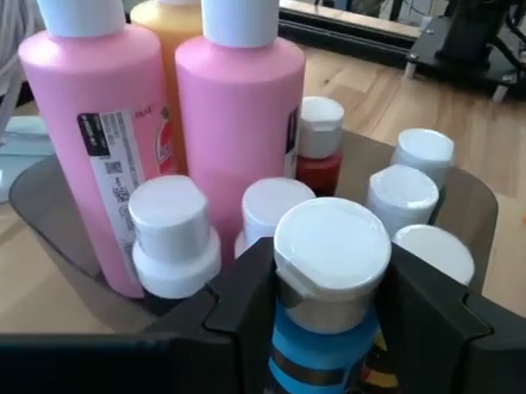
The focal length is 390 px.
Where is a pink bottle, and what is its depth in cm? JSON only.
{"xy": [91, 61], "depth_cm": 12.8}
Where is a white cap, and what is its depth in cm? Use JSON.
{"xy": [80, 4], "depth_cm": 12.3}
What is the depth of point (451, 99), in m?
0.435
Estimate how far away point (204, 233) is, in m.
0.142
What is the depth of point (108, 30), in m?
0.132
